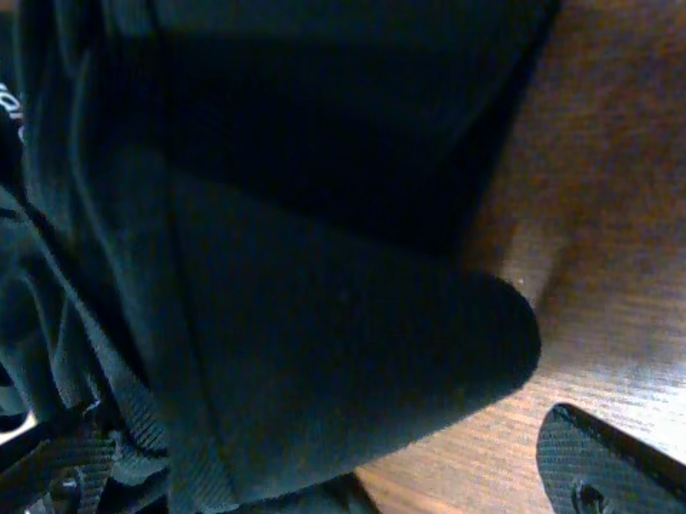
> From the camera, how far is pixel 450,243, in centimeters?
11.0 cm
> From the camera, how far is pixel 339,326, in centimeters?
8.6 cm
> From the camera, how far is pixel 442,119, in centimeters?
9.7 cm
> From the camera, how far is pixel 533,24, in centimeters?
8.5 cm
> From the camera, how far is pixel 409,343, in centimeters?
8.6 cm
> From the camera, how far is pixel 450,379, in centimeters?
8.6 cm
